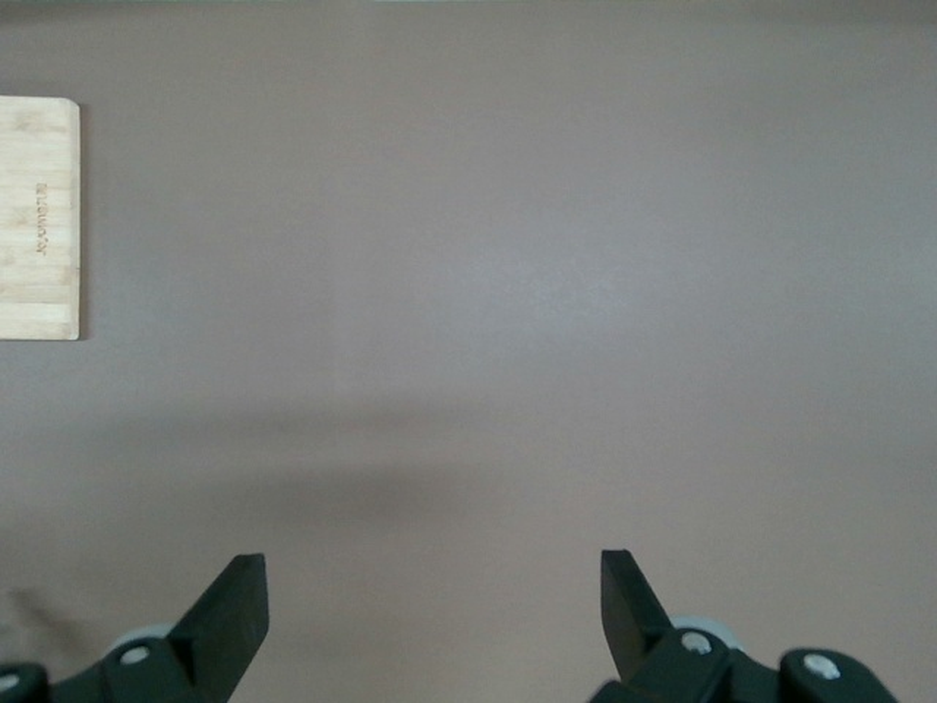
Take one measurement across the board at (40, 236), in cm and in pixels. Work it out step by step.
Actual size ≈ 23.9 cm
Edge pixels: (40, 98), (40, 339)
Apparent size = 339 - 98 = 241 px
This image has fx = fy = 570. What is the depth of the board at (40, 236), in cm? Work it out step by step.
Distance = focal length × actual size / apparent size = 570 × 23.9 / 241 = 56.5 cm
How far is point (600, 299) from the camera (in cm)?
58.3
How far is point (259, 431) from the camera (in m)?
0.581
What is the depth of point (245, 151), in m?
0.574
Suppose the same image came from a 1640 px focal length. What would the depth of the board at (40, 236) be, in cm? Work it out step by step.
Distance = focal length × actual size / apparent size = 1640 × 23.9 / 241 = 162.6 cm
